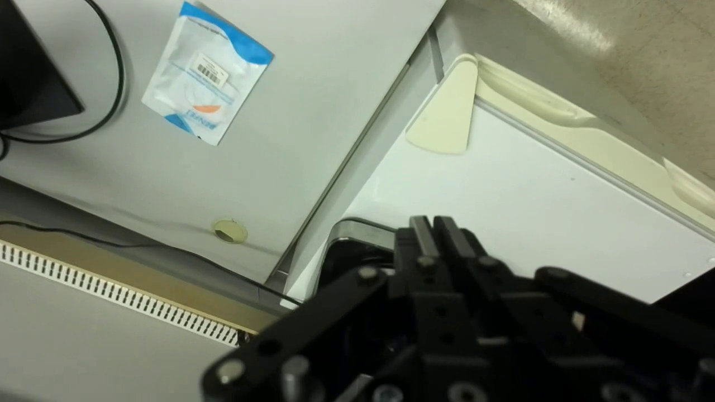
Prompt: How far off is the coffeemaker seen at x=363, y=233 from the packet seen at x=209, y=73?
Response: The packet seen at x=209, y=73 and the coffeemaker seen at x=363, y=233 sit about 363 mm from each other.

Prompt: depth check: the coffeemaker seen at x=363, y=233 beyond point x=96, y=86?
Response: no

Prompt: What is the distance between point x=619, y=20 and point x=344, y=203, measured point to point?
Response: From point x=619, y=20 to point x=344, y=203 it is 1104 mm.

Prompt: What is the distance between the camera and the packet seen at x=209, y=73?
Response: The depth of the packet seen at x=209, y=73 is 657 mm.

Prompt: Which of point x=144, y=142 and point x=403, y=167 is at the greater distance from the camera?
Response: Out of point x=144, y=142 and point x=403, y=167, the one further from the camera is point x=144, y=142.

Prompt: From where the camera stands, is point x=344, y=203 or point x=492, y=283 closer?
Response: Point x=344, y=203 and point x=492, y=283 differ in depth, and the closer of them is point x=492, y=283.

